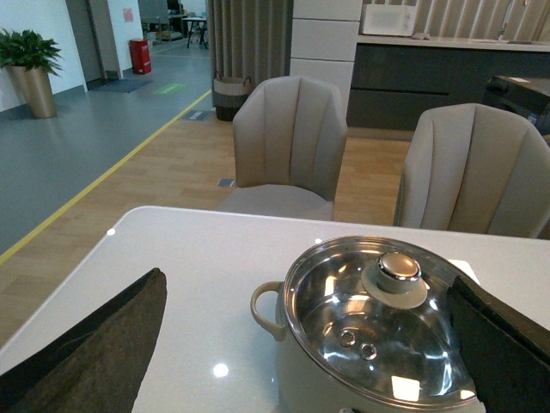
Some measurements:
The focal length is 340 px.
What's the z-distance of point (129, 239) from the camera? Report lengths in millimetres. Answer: Approx. 725 mm.
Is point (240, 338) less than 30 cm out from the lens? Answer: No.
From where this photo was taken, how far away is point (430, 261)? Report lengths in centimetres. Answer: Approx. 44.5 cm.
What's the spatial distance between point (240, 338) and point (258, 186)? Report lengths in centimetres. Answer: Approx. 112.2 cm.
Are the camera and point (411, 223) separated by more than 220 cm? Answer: No.
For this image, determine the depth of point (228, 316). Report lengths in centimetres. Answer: Approx. 54.2 cm.
